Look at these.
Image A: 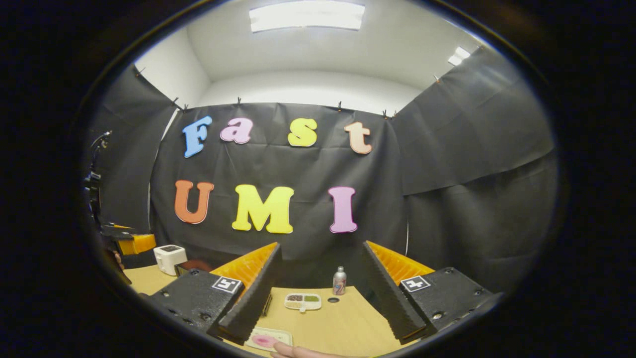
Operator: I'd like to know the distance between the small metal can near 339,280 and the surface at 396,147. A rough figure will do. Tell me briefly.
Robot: 104 cm
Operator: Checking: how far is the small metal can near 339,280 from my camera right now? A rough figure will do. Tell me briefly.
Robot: About 62 cm.
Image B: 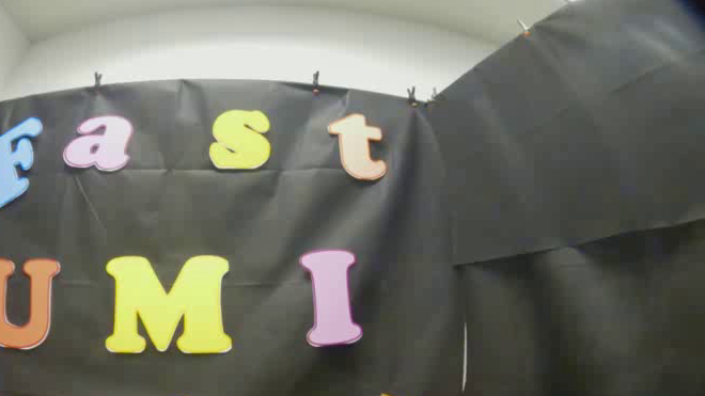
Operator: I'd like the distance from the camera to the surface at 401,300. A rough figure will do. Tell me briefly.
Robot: 99 cm from the camera.
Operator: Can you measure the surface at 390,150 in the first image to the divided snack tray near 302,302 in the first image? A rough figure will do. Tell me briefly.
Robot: It comes to 117 cm.
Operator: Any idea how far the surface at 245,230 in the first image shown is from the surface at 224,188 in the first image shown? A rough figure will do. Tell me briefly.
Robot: 31 cm or so.
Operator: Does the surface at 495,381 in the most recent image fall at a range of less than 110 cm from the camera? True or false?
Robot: True
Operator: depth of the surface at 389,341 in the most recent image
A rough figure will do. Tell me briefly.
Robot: Roughly 93 cm from the viewpoint.
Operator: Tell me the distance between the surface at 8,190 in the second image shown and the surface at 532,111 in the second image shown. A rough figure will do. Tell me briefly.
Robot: They're about 160 cm apart.
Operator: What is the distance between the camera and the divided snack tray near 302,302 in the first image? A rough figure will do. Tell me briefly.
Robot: Roughly 52 cm from the viewpoint.
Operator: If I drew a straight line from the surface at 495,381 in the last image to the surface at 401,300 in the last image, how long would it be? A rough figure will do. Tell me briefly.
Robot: Around 40 cm.
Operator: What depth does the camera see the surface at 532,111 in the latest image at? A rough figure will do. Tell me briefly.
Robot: Roughly 88 cm from the viewpoint.
